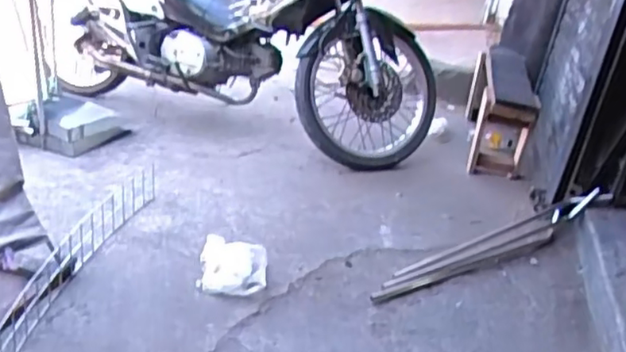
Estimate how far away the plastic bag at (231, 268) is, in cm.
157.1
